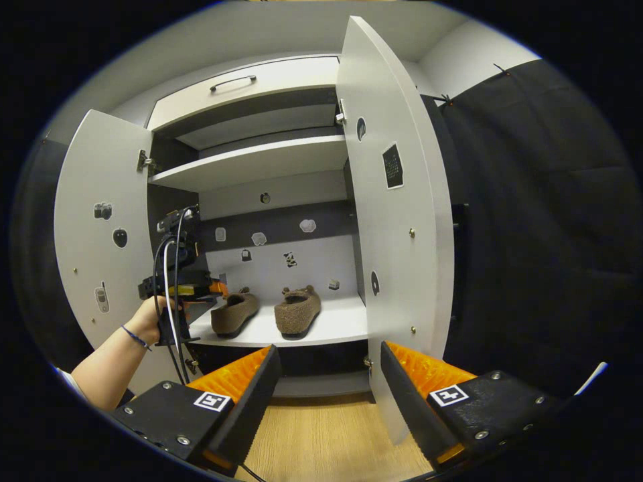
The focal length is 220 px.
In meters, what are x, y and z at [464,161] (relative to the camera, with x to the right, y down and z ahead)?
(0.756, -0.491, 0.877)

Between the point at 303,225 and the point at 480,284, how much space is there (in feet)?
3.009

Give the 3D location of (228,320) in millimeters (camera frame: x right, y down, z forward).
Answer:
(-229, 220, 457)

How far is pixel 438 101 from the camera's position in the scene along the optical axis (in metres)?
0.918

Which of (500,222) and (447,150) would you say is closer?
(500,222)

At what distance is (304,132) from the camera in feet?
2.255

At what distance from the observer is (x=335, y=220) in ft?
2.297

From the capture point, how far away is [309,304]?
505 mm

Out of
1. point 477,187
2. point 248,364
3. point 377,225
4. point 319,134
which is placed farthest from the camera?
point 477,187

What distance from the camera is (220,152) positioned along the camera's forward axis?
68.7 centimetres

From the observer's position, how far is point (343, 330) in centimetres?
46.3

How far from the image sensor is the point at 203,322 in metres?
0.550

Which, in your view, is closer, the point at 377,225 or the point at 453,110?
the point at 377,225

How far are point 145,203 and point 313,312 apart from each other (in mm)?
546

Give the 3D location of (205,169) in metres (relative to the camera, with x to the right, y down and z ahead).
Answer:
(-0.301, -0.214, 0.470)

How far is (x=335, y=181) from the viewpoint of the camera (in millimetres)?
693

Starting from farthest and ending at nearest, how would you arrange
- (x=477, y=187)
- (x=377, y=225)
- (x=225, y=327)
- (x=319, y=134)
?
(x=477, y=187)
(x=319, y=134)
(x=225, y=327)
(x=377, y=225)

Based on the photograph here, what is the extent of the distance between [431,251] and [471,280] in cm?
103.4

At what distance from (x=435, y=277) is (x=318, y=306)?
482 mm

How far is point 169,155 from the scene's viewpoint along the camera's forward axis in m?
0.498

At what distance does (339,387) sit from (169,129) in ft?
3.254

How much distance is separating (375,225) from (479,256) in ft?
2.989

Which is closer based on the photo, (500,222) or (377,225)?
(377,225)
